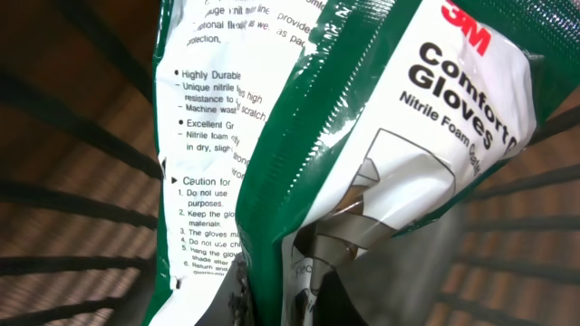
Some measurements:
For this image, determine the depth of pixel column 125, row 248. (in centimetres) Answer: 22.2 centimetres
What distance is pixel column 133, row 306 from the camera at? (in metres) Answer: 0.254 metres
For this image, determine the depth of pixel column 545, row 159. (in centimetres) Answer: 19.3 centimetres
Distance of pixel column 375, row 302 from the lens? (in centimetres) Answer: 25.8 centimetres
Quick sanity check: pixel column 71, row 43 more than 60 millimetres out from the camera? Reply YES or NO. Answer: YES
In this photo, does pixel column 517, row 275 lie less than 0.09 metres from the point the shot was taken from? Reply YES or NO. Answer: NO
